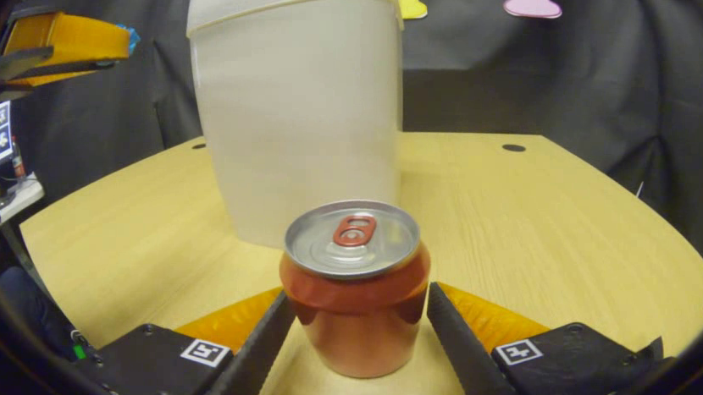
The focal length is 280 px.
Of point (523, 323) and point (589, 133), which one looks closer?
point (523, 323)

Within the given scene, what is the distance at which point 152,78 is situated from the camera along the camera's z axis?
0.790 meters

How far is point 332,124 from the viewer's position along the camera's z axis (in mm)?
197

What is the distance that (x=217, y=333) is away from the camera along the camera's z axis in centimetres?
9.1

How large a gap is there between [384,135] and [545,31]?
2.170 ft

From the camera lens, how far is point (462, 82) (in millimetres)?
577

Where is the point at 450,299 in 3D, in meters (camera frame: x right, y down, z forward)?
(0.050, 0.062, 0.124)

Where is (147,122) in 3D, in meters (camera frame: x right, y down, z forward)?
(-0.851, -0.322, 0.835)

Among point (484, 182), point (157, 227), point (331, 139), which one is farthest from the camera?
point (484, 182)

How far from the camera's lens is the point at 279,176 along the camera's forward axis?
0.226 meters

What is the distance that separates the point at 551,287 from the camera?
171 mm

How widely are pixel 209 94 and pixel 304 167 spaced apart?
0.114 meters

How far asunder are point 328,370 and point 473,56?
0.724 metres

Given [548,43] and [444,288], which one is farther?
[548,43]

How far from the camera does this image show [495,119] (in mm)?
609

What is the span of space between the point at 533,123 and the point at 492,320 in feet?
2.308

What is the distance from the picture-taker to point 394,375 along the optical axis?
133 mm

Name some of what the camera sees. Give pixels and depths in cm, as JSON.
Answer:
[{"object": "can", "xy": [355, 285], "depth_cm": 9.8}]
